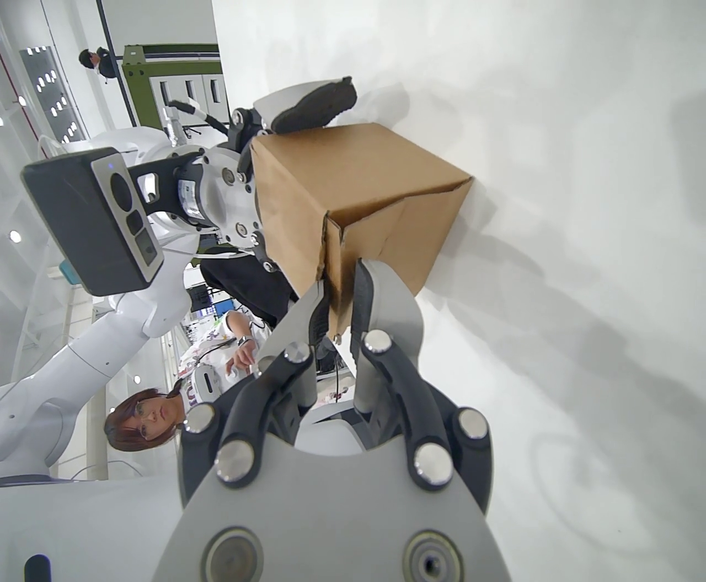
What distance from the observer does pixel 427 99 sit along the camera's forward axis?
0.13 meters

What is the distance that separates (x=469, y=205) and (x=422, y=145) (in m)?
0.04

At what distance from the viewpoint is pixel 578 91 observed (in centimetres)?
7.9

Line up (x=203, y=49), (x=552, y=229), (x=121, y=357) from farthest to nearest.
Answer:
(x=203, y=49)
(x=121, y=357)
(x=552, y=229)

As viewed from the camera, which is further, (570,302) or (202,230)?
(202,230)

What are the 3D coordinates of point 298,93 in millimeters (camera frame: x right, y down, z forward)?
(-22, -91, 125)

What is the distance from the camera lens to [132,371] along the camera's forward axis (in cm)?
496.7

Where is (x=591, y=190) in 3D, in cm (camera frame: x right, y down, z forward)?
(8.9, -3.2, 8.6)

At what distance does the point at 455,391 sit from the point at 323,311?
0.14 metres

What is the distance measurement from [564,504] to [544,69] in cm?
22.0

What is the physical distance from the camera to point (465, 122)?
118 millimetres

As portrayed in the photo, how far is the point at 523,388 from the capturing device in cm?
13.8

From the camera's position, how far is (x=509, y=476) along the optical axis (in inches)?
6.59

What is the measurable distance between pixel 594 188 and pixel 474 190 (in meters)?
0.05

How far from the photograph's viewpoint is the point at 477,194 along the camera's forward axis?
0.13 meters

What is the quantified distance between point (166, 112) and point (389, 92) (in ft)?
0.56

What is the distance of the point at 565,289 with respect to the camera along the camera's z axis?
0.343 ft

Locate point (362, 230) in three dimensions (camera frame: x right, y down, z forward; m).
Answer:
(0.007, -0.019, 0.103)

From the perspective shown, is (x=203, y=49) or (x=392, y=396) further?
(x=203, y=49)

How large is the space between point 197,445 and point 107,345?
1.648 feet

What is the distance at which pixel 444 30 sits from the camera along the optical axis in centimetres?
10.9

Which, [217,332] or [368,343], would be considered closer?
[368,343]

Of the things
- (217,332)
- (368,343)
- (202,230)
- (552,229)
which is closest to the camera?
(368,343)
